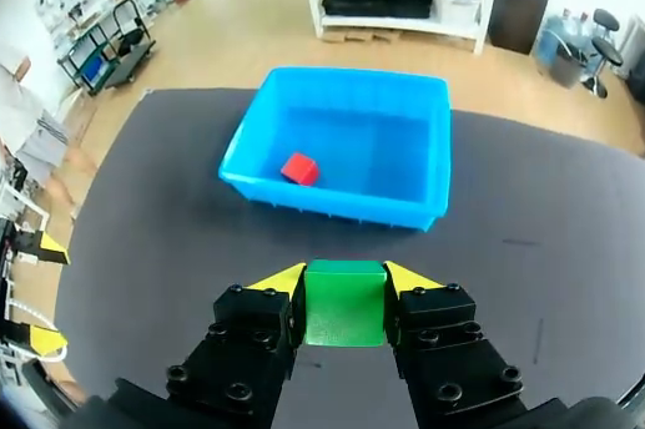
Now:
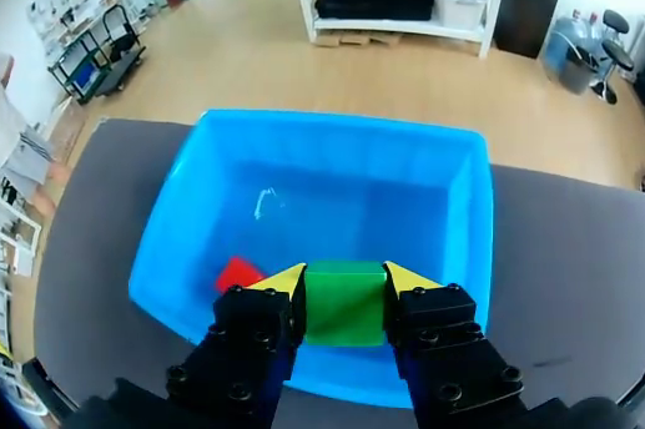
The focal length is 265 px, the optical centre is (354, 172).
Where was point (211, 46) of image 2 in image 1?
[221, 40]
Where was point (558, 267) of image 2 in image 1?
[514, 177]
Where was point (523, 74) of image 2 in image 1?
[516, 69]
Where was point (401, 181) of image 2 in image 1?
[401, 117]
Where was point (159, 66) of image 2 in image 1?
[169, 59]
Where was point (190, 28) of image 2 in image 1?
[199, 23]
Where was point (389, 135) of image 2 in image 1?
[394, 83]
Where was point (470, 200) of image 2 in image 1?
[441, 115]
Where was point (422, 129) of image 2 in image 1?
[412, 79]
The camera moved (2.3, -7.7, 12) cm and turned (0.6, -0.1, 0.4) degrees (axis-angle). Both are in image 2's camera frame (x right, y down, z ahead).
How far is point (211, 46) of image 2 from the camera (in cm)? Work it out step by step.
Match in image 1: (221, 40)
Lens distortion: too large to triangulate
Estimated depth ≈ 171.8 cm
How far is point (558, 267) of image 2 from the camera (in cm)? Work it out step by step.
Match in image 1: (514, 177)
Lens distortion: too large to triangulate
Estimated depth ≈ 17.2 cm
